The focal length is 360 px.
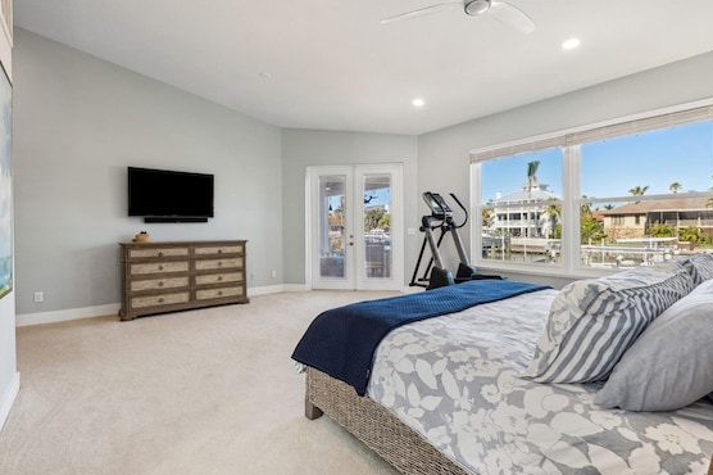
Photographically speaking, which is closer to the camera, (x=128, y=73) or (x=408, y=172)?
(x=128, y=73)

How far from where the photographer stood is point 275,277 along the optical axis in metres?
5.92

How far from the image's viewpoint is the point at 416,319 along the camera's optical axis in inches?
66.5

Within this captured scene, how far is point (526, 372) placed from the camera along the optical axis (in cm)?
116

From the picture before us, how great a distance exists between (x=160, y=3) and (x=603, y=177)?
464cm

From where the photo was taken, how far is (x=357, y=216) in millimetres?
6021

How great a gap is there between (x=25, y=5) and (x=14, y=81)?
0.84 m

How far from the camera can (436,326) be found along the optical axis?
5.32 ft

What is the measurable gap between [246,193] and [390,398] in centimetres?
470

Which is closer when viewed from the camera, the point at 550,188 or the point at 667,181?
the point at 667,181

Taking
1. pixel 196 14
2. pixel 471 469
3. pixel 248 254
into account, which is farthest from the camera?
pixel 248 254

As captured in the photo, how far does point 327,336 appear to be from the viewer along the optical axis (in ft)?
6.05

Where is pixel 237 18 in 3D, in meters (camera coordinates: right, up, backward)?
(-1.01, 1.86, -3.01)

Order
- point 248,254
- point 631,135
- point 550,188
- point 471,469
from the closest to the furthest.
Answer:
point 471,469 → point 631,135 → point 550,188 → point 248,254

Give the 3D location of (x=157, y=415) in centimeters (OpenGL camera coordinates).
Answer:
(-114, -101, -204)

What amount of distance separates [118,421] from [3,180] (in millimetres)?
1414

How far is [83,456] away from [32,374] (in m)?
1.38

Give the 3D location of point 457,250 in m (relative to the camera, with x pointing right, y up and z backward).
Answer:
(1.46, -0.19, -5.26)

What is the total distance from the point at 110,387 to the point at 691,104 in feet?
17.1

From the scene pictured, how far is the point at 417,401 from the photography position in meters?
1.39

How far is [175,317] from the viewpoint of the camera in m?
4.20

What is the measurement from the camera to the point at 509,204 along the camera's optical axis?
483 cm
